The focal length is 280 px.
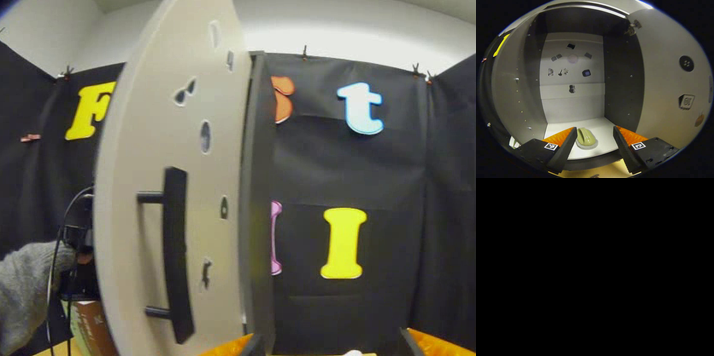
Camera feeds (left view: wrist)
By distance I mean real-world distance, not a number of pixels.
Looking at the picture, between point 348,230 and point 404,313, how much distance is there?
20.67 inches

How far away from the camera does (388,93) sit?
1065 mm

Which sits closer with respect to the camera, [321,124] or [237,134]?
[237,134]

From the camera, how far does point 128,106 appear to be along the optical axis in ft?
0.615

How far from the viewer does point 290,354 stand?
3.074ft

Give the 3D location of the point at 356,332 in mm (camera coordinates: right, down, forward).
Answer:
(462, 752, 912)

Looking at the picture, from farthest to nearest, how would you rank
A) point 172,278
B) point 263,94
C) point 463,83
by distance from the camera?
1. point 463,83
2. point 263,94
3. point 172,278

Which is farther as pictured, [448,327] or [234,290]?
[448,327]

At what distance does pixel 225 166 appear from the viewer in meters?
0.442

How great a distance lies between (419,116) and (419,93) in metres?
0.157

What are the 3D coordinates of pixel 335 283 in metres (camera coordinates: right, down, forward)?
(0.368, 0.475, 0.959)

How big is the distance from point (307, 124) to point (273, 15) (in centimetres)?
80.6

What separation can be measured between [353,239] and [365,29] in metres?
1.267

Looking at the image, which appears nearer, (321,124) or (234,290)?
(234,290)

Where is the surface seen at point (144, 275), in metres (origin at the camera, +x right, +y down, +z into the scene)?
(-0.080, 0.082, 0.199)

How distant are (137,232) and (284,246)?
88.2 cm

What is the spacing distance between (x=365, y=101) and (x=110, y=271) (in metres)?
1.179

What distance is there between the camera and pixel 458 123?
32.42 inches

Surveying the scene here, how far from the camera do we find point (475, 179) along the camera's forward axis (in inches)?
27.51

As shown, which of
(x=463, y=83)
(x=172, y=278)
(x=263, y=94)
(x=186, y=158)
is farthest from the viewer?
(x=463, y=83)

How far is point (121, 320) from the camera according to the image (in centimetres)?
15.8

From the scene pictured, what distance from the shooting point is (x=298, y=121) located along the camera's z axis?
3.538ft

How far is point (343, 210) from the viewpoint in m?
0.998
